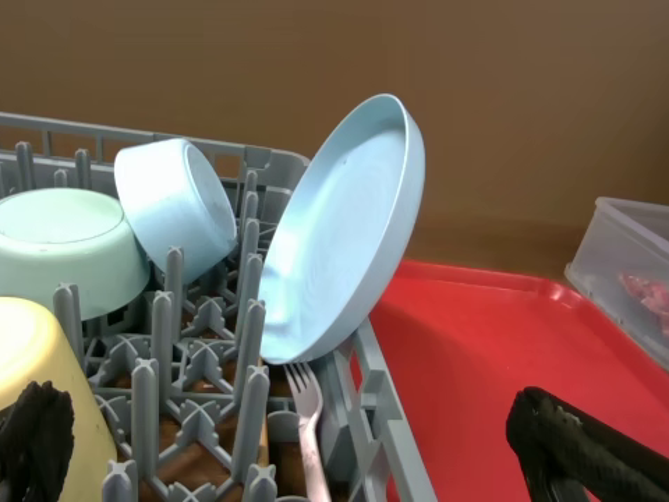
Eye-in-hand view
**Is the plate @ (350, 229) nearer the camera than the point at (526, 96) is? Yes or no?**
yes

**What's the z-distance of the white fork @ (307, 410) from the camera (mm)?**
Depth: 280 mm.

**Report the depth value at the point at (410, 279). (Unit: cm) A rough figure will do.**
Its depth is about 50 cm.

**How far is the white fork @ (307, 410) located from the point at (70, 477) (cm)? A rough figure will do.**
14 cm or so.

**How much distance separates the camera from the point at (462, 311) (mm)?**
That's 464 mm.

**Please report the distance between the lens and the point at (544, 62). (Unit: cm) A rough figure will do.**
62 cm, roughly.

